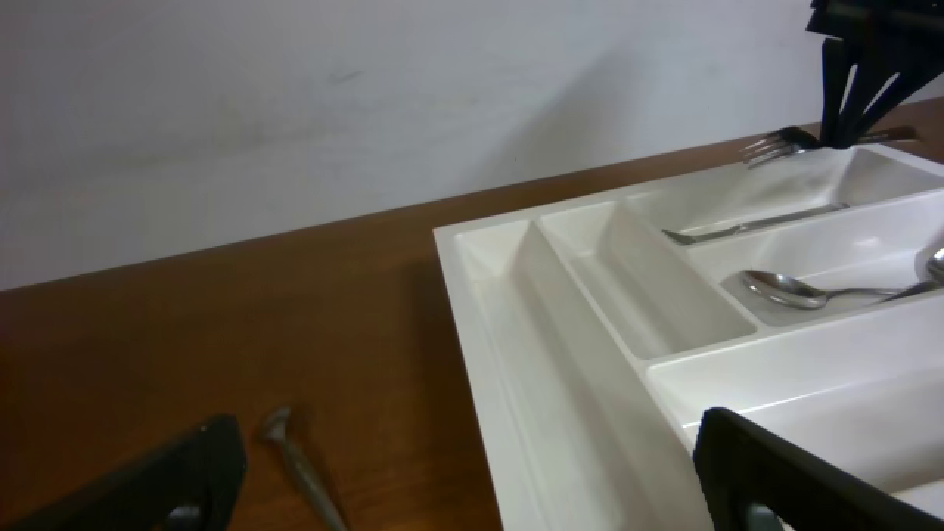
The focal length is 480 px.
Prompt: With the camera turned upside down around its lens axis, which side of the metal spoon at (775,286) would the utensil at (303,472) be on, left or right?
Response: right

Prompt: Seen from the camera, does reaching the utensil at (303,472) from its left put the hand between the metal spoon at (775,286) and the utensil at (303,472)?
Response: no

